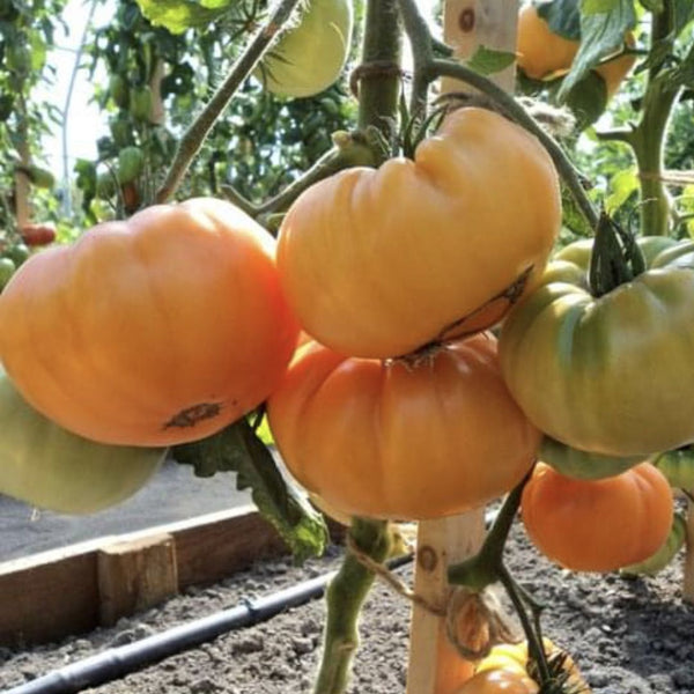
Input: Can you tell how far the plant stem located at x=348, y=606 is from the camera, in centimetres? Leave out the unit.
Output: 79.8
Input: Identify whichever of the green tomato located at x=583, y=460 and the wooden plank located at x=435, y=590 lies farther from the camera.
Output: wooden plank
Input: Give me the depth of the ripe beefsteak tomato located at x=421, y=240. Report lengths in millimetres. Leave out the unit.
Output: 571
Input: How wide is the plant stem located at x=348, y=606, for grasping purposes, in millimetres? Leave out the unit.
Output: 17
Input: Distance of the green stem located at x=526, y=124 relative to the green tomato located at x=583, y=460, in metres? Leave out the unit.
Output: 0.143
